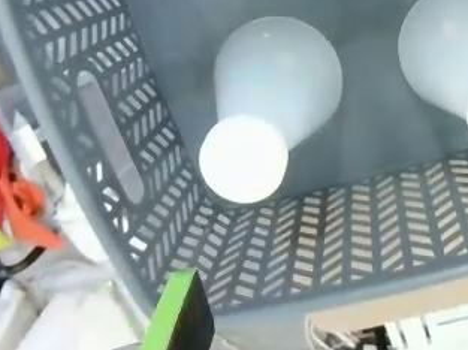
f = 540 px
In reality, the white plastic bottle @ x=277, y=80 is 2.4 inches wide.
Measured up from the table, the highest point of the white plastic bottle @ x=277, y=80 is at 5.5 inches.
